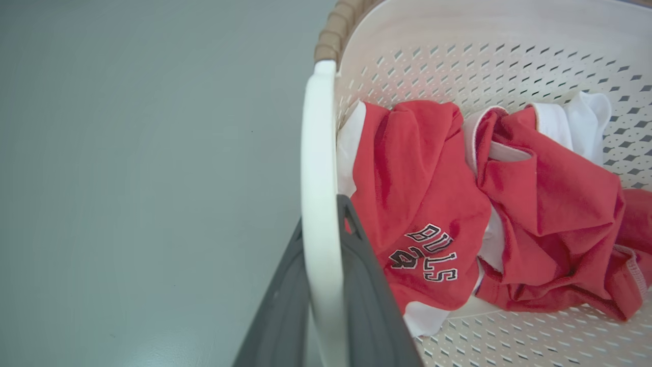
1. Can you see the laundry basket? Answer yes or no.
yes
2. How far away from the viewer does the spot at pixel 279,206 sit? Use centimetres. No need to be exact. Digits only.
24
3. From this vantage point, how far off is the spot at pixel 201,96? Use centimetres. No need to be exact. Digits only.
24
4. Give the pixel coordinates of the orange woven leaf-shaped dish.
not in this picture
